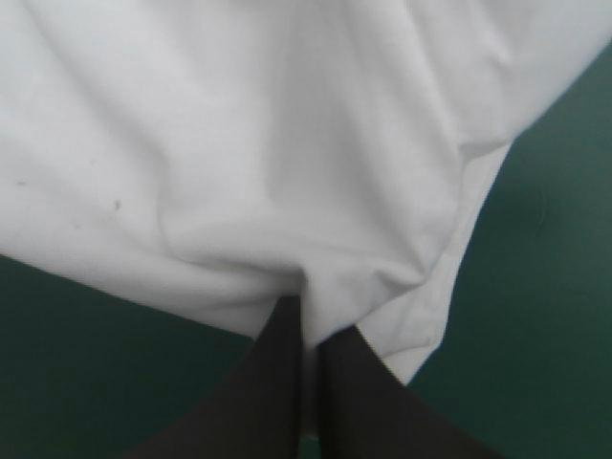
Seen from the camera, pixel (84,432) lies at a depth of 19.2 cm.
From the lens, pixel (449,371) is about 15.4 cm away.
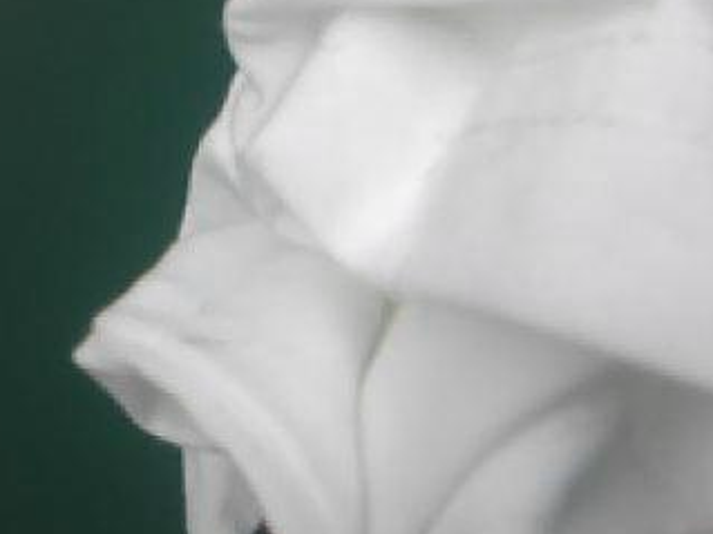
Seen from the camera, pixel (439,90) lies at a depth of 9.8 cm.
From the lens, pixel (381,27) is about 9.9 cm away.
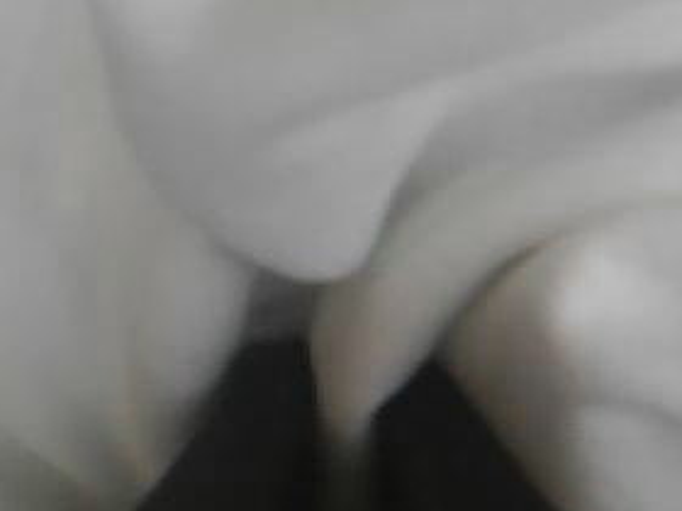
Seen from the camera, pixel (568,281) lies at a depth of 9.9 cm.
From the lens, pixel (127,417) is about 11.6 cm away.
